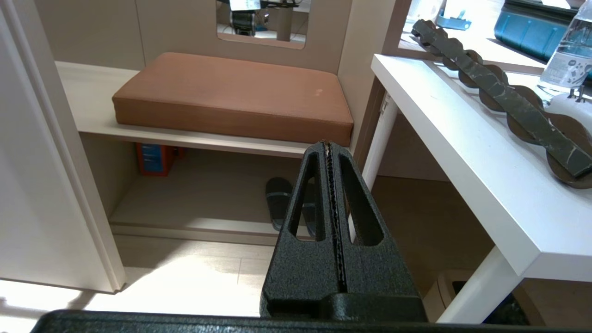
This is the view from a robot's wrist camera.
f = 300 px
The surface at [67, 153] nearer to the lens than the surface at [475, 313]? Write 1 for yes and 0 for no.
0
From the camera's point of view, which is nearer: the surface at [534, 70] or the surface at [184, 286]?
surface at [534, 70]
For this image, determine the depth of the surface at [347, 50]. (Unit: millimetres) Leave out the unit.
1039
